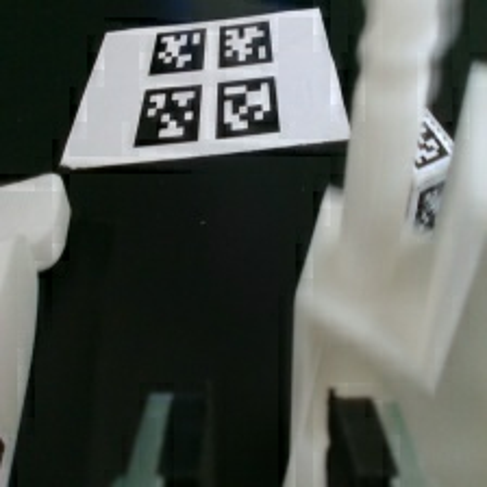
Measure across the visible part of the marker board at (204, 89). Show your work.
Real span ≈ 21.4 cm
Edges: (81, 103), (336, 75)
Span in pixels = sqrt((336 - 81)^2 + (103 - 75)^2) = 257 px
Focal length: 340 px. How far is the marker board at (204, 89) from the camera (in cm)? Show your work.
Depth = focal length * real span / span in pixels = 340 * 21.4 / 257 = 28.3 cm
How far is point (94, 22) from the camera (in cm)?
36.3
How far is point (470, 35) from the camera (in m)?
0.305
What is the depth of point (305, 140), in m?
0.249
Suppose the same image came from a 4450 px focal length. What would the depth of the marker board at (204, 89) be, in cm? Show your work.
Depth = focal length * real span / span in pixels = 4450 * 21.4 / 257 = 370.5 cm
